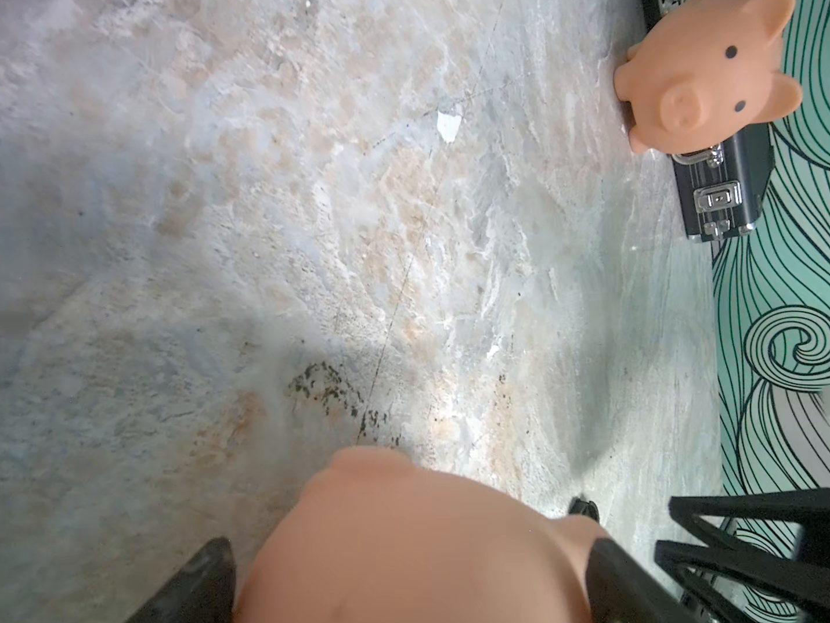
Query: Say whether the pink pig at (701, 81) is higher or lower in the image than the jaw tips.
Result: higher
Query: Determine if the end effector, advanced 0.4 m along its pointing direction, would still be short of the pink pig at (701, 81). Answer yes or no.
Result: no
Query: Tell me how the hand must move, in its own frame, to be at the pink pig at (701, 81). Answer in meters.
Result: right 0.222, then up 0.113, then forward 0.277
